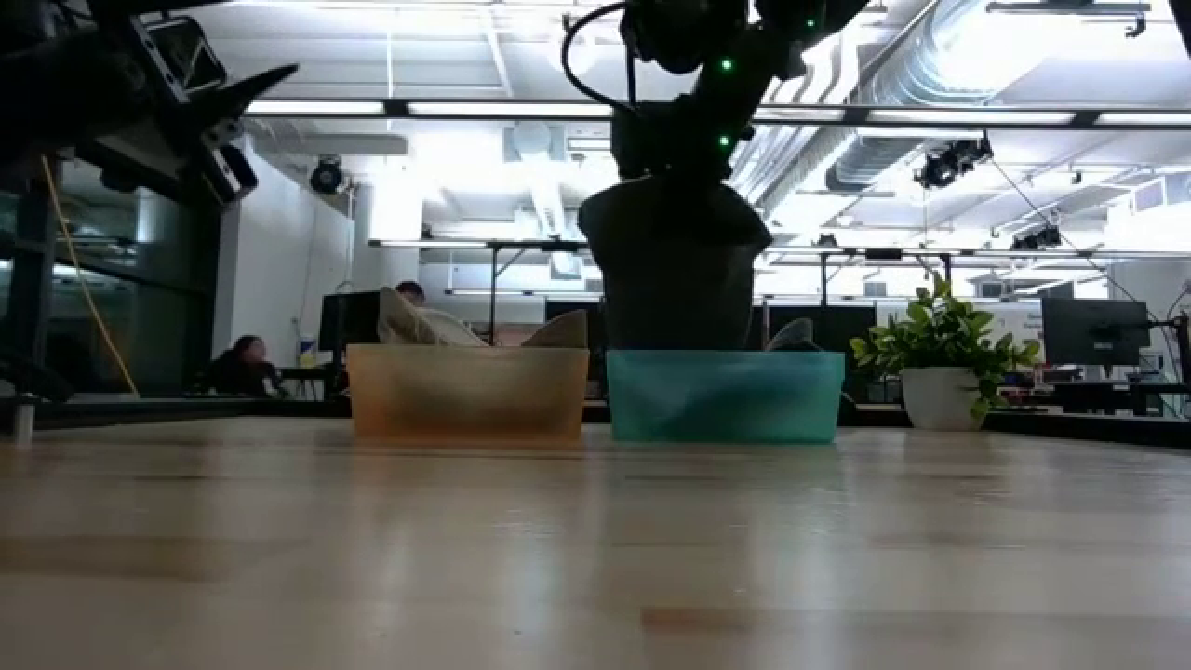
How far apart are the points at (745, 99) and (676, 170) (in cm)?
7.9
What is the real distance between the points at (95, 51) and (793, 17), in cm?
46.2
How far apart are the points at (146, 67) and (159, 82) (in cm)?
1.0
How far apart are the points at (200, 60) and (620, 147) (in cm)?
31.6
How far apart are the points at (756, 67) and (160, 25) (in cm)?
42.1
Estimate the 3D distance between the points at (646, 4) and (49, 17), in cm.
41.9
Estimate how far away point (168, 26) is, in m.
0.423
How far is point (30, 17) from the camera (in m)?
0.386
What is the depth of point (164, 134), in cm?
37.8
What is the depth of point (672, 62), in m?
0.508
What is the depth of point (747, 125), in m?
0.519
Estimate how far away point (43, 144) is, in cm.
38.4
